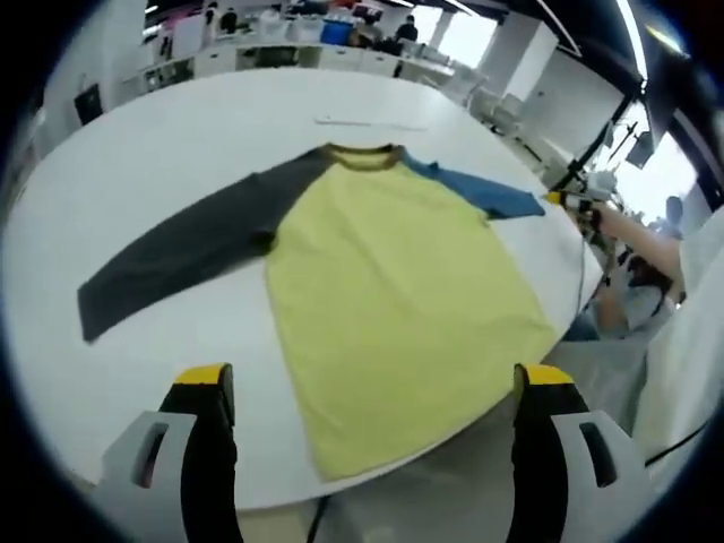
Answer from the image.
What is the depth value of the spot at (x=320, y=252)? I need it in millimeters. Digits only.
264

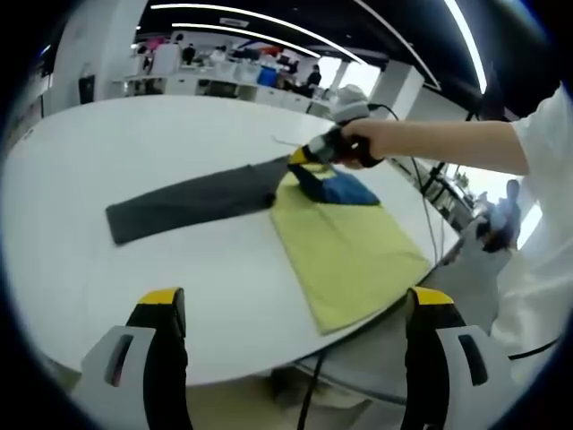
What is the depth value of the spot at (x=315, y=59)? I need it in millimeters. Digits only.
6750

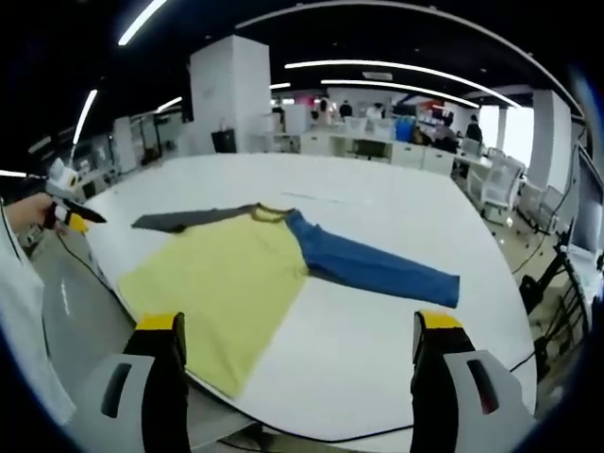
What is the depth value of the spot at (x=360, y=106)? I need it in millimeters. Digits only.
6761

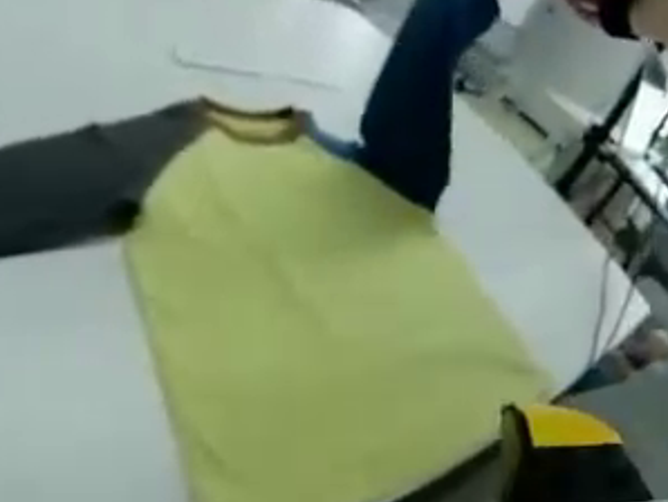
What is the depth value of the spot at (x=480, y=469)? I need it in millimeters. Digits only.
352

